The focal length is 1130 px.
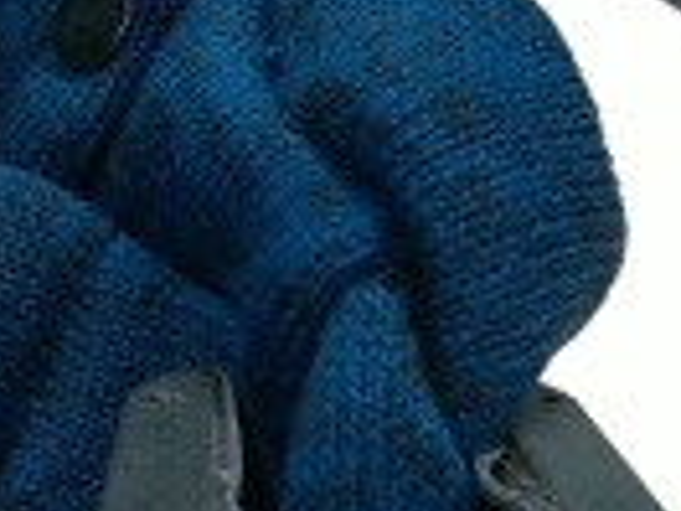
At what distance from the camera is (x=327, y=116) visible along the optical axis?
0.314 feet

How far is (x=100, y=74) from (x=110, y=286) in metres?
0.021

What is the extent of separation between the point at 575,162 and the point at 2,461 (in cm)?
6.3

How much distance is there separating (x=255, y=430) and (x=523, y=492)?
0.079ft

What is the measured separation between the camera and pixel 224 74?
101mm

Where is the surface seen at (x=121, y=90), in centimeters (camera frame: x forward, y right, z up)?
(11.3, -2.2, 1.6)

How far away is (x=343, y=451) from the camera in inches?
3.33

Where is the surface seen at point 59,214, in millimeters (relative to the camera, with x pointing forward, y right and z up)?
(110, -28, 4)

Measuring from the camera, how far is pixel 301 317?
91mm

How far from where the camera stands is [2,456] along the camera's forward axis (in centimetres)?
11.1

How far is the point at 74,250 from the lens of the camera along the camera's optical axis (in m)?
0.111

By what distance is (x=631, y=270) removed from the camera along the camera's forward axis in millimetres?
363

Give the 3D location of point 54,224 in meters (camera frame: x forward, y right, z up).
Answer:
(0.110, -0.028, 0.003)

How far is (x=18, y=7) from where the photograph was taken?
136 millimetres

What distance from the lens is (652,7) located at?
48.2cm
